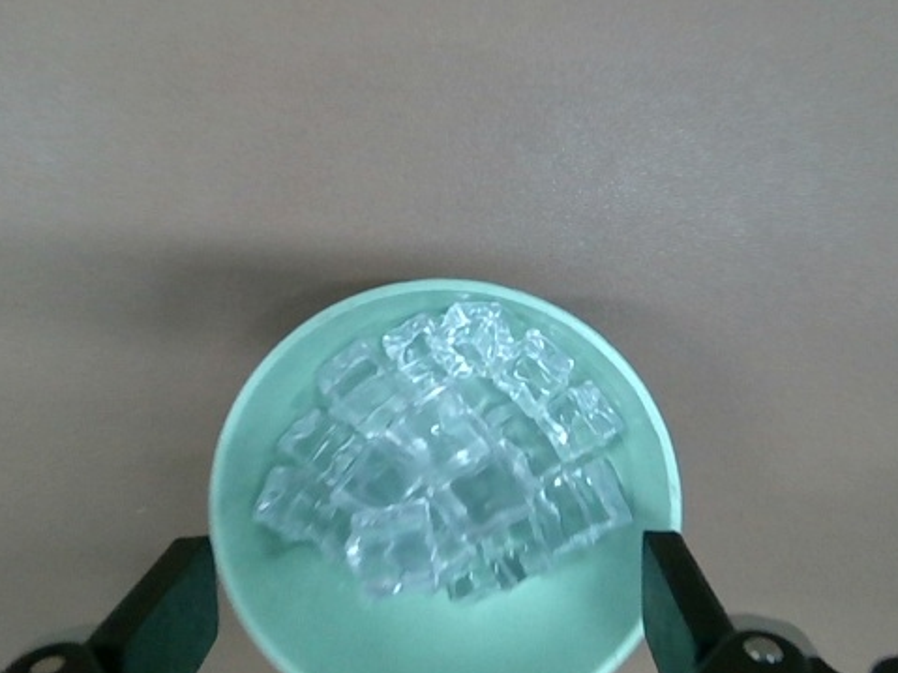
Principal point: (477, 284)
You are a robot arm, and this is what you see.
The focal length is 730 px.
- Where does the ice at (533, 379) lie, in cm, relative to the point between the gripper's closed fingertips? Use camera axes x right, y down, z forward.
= 2.8, -3.0, 6.1
